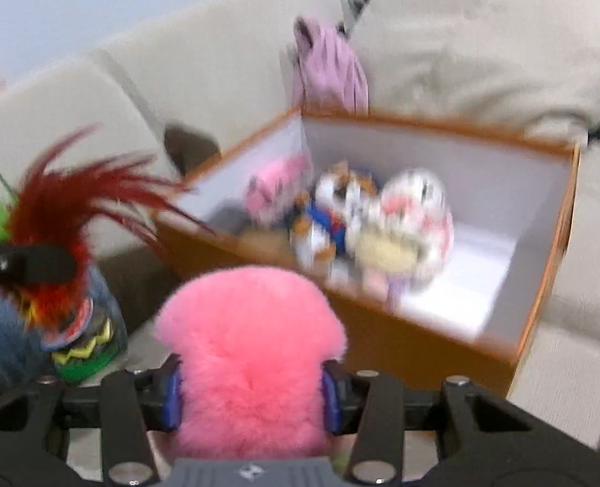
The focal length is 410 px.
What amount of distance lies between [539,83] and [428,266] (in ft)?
1.036

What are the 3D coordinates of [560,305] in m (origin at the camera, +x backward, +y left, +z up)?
(-0.310, -0.230, -0.051)

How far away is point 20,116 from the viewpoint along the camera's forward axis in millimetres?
408

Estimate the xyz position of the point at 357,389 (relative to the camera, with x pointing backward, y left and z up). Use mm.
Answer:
(-95, -14, -35)

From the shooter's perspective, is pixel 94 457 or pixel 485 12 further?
pixel 485 12

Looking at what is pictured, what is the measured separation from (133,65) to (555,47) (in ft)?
1.869

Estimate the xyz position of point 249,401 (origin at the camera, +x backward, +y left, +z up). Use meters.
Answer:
(-0.096, 0.012, -0.038)

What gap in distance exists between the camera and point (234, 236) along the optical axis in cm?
36.4

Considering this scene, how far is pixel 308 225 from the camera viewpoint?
37.2 centimetres

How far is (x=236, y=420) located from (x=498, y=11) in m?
0.618

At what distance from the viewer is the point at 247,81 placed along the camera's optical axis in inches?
23.31

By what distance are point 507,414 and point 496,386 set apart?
114 mm

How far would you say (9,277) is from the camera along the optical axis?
0.147 metres

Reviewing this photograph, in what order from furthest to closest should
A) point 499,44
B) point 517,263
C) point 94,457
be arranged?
point 499,44, point 517,263, point 94,457

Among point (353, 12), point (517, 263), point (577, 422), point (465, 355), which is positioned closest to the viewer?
point (465, 355)

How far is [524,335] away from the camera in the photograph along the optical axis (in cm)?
16.5

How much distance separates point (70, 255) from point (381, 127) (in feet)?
1.002

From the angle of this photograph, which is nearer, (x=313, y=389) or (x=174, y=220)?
(x=313, y=389)

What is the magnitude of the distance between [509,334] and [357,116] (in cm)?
24.5

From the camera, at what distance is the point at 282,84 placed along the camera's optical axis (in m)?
0.631

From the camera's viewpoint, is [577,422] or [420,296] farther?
[420,296]

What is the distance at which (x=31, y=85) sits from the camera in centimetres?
42.5

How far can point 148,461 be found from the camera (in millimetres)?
55
